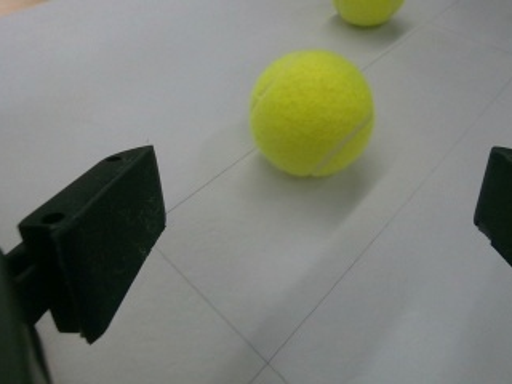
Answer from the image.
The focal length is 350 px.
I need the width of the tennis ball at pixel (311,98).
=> 6.1 centimeters
